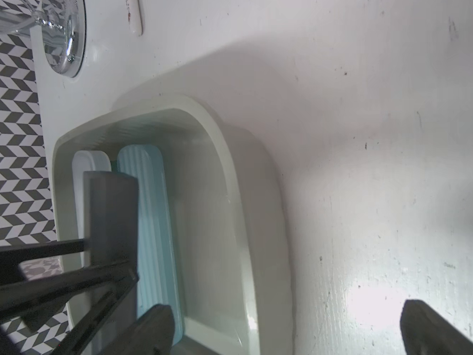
Is the white tray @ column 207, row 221 right of the gripper or left of it? Use a full sentence.
Answer:
In the photo, the white tray is found to the left of the gripper.
How far past the fingertips, in the pointing direction, is the white tray in cm? Use a full sentence.
Answer:
The forward distance from the fingertips along the approach axis to the white tray is 11.3 centimeters.
